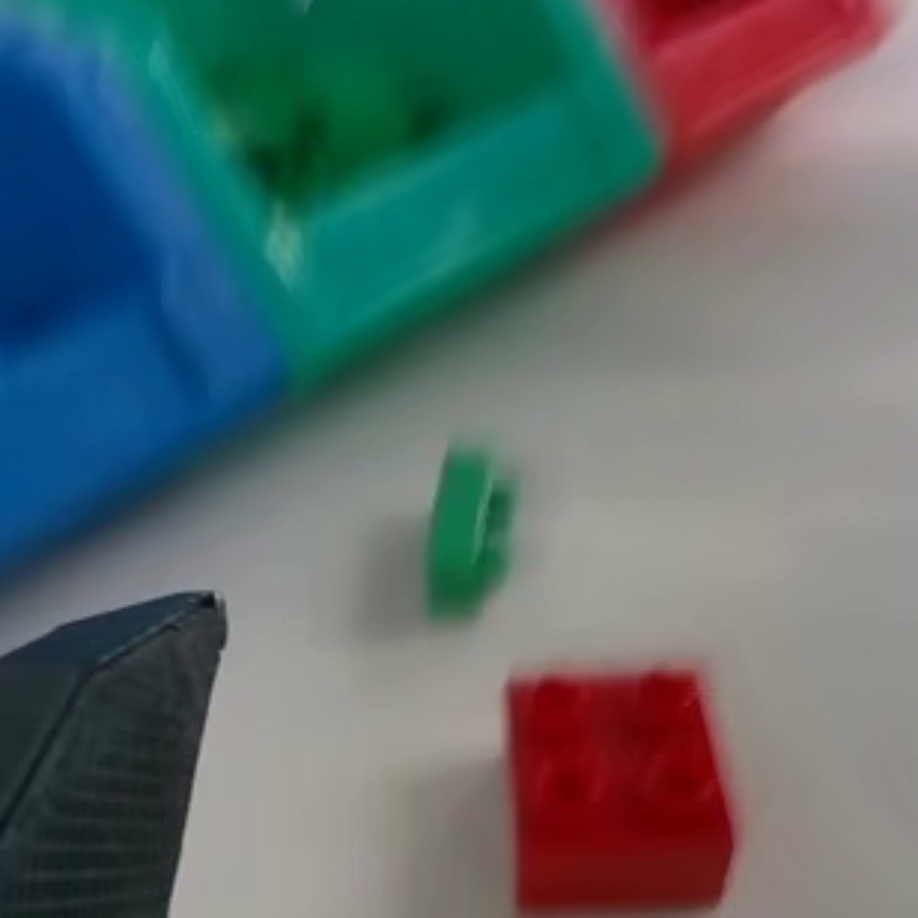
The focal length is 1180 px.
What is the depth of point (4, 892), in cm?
6.2
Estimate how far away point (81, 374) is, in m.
0.198
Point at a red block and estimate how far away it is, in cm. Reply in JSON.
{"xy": [624, 824], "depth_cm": 16.5}
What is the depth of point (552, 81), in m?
0.283
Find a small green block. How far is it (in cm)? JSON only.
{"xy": [472, 511], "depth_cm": 21.7}
